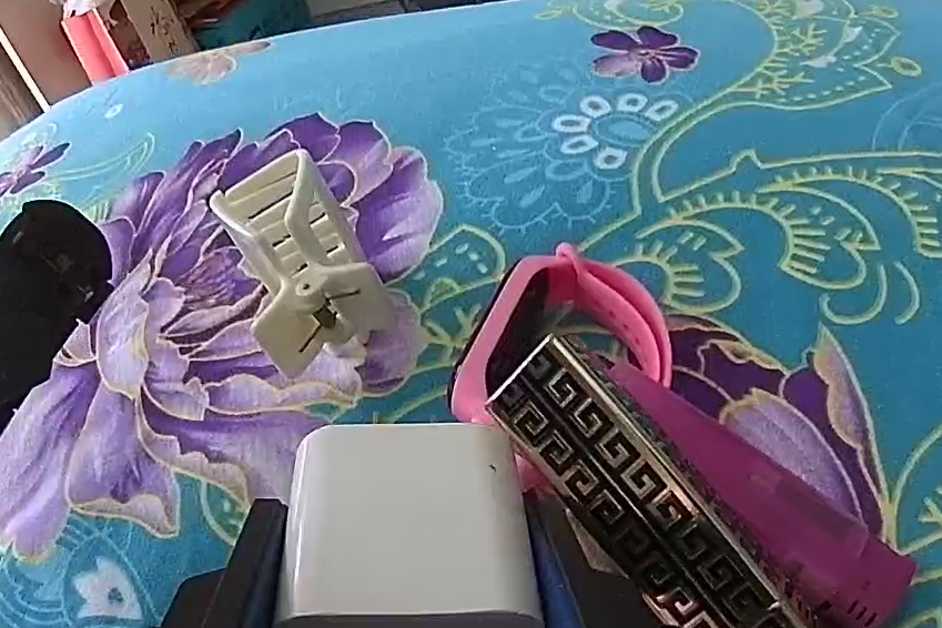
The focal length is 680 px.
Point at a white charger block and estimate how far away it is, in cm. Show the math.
Position in the image: (409, 549)
Endpoints: (283, 558), (532, 558)
Size in the image = 532 - 283 = 249 px
Physical size ≈ 3.8 cm
Depth = focal length * physical size / size in the image = 680 * 3.8 / 249 = 10.4 cm
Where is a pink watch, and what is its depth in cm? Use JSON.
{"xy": [557, 303], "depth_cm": 17.4}
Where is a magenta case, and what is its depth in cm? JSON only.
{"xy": [781, 500], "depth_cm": 11.3}
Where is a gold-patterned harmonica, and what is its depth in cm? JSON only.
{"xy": [638, 487], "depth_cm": 10.3}
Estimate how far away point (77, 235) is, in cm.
16.3
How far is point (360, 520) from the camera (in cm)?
10.4
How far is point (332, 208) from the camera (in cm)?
18.8
